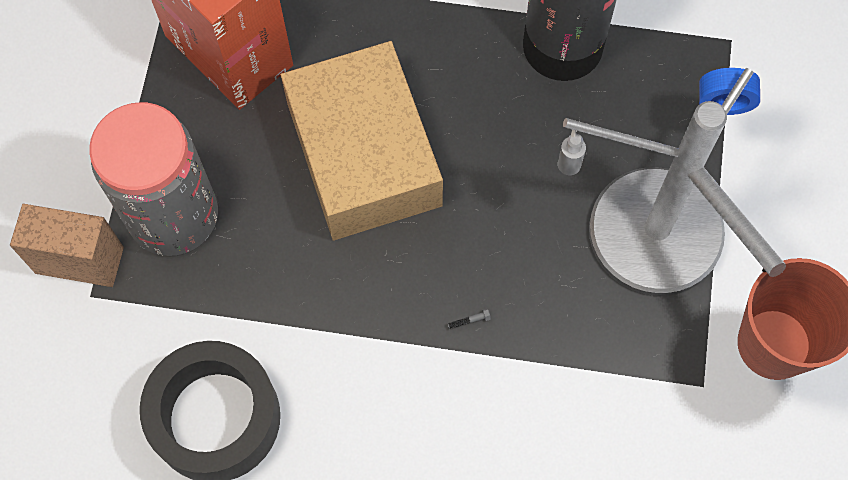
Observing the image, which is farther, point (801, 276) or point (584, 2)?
point (584, 2)

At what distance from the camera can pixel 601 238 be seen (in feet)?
3.732

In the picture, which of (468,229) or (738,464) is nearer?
(738,464)

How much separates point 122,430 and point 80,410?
0.041 meters

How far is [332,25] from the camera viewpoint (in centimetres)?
122.7

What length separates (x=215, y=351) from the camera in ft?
3.509

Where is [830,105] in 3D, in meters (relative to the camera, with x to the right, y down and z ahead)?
(0.377, -0.125, 1.197)

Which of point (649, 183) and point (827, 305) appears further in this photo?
point (649, 183)

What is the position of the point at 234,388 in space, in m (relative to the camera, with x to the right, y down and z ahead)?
(-0.163, 0.127, 1.108)

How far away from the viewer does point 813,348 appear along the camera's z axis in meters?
1.010

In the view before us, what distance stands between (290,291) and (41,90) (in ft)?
1.019

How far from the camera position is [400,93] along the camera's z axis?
1.133m

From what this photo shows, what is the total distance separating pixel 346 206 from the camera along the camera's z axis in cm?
109.6

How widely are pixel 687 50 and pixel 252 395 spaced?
0.515 meters

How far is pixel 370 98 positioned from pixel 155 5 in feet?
0.710

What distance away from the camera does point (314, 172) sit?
1.107 m

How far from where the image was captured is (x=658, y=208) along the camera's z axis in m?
1.081
